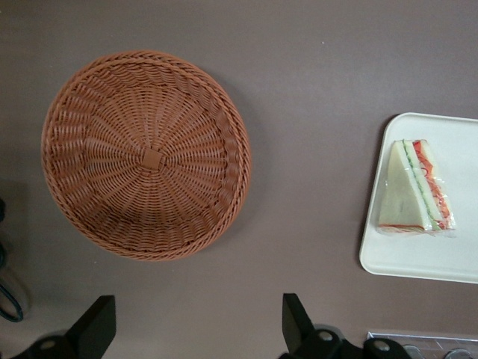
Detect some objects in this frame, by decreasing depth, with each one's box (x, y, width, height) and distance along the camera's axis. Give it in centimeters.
1. white rectangular tray: [360, 113, 118, 170]; 44.5 cm
2. brown wicker basket: [42, 51, 209, 209]; 44.1 cm
3. wrapped sandwich: [379, 140, 76, 93]; 38.4 cm

